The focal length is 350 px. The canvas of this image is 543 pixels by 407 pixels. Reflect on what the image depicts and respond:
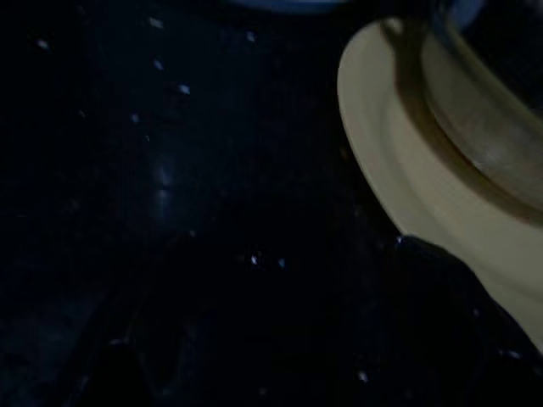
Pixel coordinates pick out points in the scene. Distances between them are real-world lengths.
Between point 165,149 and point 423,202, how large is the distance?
10.7cm

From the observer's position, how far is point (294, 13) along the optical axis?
201mm

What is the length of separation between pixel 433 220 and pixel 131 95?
0.439 ft

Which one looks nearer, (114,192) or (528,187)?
(114,192)

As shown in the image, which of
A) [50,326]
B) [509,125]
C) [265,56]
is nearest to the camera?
[50,326]

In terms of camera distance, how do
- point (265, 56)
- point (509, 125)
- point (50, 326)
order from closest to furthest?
point (50, 326) → point (509, 125) → point (265, 56)

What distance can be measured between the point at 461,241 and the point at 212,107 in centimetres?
11.9

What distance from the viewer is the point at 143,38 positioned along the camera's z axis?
163 mm

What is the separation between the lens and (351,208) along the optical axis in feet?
0.471

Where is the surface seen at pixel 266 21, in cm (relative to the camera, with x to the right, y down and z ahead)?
(-0.5, -10.0, 19.5)

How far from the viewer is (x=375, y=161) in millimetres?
141

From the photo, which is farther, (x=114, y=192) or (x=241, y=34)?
(x=241, y=34)

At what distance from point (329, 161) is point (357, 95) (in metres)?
0.033

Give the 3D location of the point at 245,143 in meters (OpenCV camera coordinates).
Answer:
(-0.013, -0.024, 0.146)

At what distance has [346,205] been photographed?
144 millimetres

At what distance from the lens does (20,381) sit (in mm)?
86

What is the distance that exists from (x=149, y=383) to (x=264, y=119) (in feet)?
0.383

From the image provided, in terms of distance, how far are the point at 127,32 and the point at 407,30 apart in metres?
0.152

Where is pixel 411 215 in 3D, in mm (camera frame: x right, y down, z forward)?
(52, 6, 133)

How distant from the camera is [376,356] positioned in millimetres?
114

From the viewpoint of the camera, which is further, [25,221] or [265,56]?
[265,56]

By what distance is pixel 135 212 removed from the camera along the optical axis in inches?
4.65

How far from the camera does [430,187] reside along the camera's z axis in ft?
0.504
